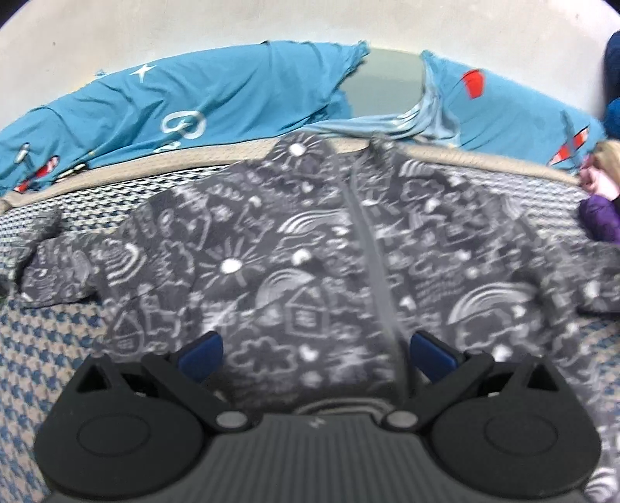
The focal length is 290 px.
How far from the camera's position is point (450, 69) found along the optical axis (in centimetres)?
35.9

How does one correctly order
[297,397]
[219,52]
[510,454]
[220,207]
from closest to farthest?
1. [510,454]
2. [297,397]
3. [220,207]
4. [219,52]

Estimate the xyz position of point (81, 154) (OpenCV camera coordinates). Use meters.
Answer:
(-0.407, -0.191, 0.346)

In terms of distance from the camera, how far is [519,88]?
1.235ft

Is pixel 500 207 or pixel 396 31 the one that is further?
pixel 396 31

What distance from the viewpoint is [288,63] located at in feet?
1.128

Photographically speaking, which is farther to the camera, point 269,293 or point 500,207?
point 500,207

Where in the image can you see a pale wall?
[154,27]

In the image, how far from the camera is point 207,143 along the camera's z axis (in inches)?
14.93

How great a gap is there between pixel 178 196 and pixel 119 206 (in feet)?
0.604

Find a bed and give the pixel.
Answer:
(46, 348)

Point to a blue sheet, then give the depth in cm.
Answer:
(217, 101), 35.5 cm

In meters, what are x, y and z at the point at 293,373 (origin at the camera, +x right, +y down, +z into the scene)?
(-0.013, 0.062, 0.156)

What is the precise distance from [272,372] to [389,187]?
228 millimetres

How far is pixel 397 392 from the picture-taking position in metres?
0.141

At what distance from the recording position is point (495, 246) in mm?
232

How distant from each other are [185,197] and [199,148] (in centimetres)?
21.7

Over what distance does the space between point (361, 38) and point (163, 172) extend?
39.7 cm

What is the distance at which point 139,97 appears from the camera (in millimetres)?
329

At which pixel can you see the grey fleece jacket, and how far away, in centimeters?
(310, 279), 20.6 centimeters

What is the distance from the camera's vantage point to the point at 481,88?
14.60 inches
